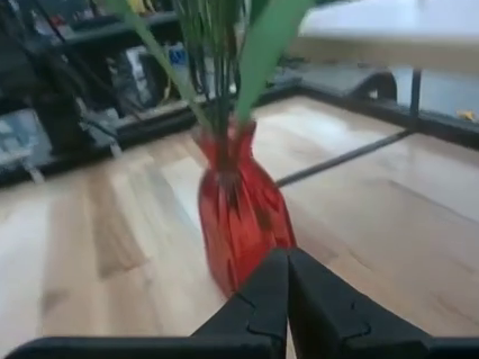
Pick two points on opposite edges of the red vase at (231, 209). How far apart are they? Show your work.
Physical size ≈ 5.3 cm
Edge pixels: (200, 218), (281, 197)
Size in the image = √((281 − 200)² + (218 − 197)²) = 84 px
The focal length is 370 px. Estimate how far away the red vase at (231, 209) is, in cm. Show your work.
Distance = focal length × physical size ÷ size in the image = 370 × 5.3 ÷ 84 = 23.3 cm
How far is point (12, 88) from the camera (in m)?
0.44
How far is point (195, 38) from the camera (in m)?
0.18
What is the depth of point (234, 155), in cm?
20.7
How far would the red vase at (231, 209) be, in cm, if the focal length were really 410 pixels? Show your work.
Distance = focal length × physical size ÷ size in the image = 410 × 5.3 ÷ 84 = 25.9 cm
